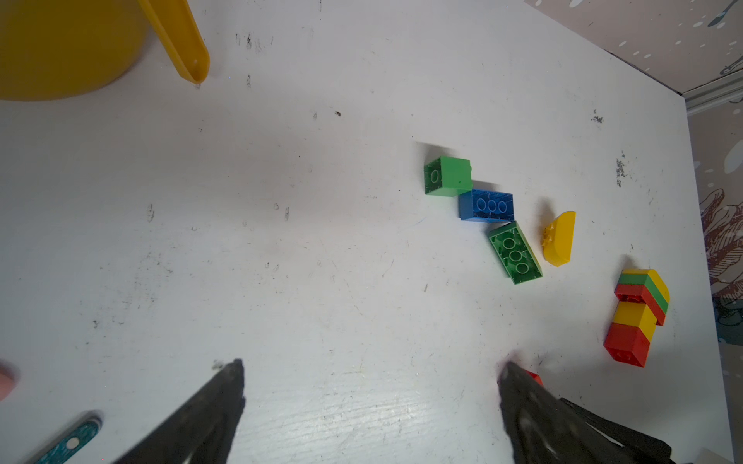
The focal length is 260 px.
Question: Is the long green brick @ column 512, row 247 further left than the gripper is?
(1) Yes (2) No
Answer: 2

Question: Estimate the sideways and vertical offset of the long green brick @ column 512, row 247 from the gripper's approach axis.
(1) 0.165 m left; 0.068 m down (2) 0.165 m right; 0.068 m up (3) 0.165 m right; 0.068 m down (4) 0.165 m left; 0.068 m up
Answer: 3

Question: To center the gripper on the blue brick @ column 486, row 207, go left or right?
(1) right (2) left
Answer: 1

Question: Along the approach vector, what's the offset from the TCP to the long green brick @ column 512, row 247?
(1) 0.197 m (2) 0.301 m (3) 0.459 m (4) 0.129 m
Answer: 1

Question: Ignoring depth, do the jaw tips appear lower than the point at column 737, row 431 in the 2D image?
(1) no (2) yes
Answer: 1

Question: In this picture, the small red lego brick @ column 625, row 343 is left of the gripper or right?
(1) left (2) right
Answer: 2

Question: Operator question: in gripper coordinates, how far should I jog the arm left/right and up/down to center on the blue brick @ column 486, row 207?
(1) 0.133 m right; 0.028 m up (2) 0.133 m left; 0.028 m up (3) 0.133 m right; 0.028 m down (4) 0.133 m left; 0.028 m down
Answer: 3

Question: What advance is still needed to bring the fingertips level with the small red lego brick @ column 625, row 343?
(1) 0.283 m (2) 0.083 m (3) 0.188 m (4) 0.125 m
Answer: 3

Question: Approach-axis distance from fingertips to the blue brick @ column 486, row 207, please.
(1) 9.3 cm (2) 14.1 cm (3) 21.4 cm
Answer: 3

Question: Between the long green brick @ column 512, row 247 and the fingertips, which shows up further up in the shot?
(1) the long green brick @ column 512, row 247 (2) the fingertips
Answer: 1

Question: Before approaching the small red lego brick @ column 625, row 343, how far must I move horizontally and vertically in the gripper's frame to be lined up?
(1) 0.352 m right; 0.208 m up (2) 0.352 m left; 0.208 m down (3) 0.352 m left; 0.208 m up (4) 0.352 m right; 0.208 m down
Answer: 4

